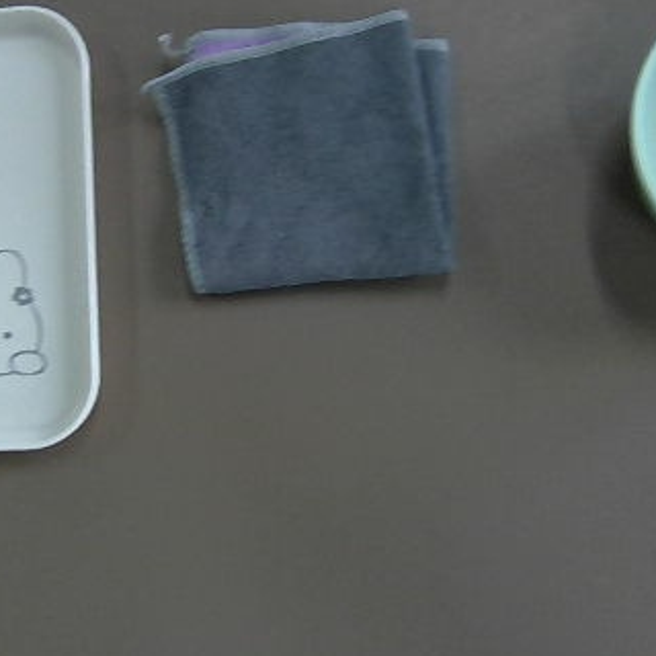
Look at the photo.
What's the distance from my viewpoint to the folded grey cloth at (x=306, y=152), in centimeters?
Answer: 44.4 cm
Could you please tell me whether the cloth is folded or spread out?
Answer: The cloth is folded.
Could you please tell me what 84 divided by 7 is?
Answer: 12
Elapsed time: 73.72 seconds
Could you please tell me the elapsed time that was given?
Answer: 73.72 seconds
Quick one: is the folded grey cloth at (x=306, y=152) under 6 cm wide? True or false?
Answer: False
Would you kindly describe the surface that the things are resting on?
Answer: They are resting on a plain, smooth, grey-brown surface.
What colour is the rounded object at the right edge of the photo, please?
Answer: Pale green
